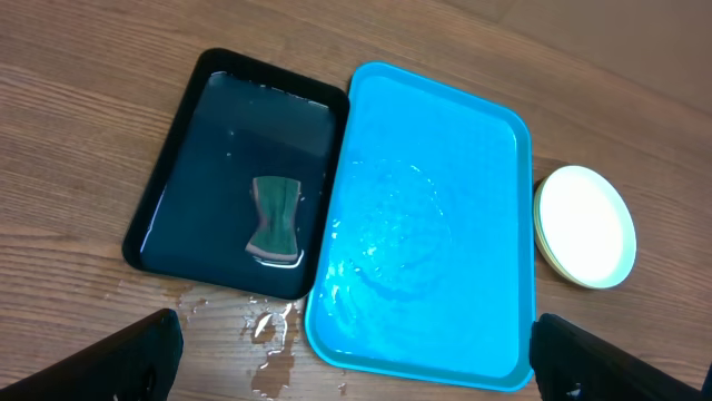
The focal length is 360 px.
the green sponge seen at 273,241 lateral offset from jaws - 9.1 centimeters left
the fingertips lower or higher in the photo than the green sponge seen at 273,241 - lower
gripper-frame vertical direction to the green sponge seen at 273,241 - down
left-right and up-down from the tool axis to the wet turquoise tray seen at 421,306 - 7.8 centimeters right; 23.8 centimeters down
